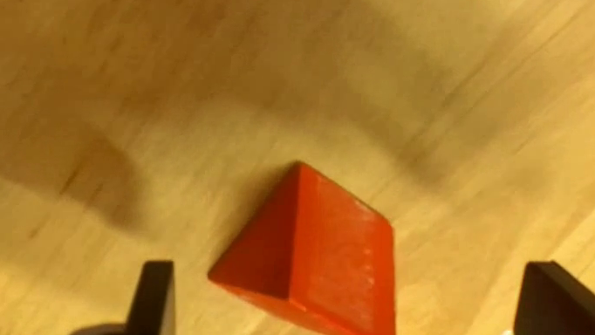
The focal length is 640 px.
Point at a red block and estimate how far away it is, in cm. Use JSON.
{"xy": [307, 262], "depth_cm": 16.3}
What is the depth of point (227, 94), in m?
0.169
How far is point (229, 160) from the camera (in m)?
0.178
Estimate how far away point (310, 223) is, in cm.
17.1
